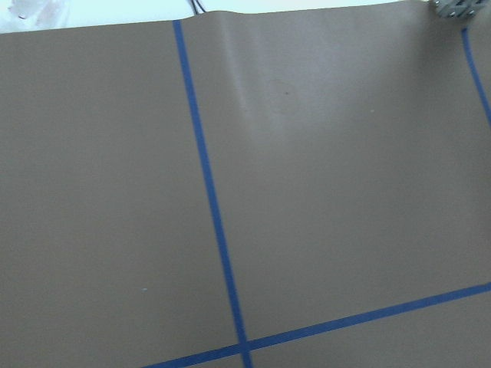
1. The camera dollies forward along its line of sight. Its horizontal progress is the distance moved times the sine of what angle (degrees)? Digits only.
11
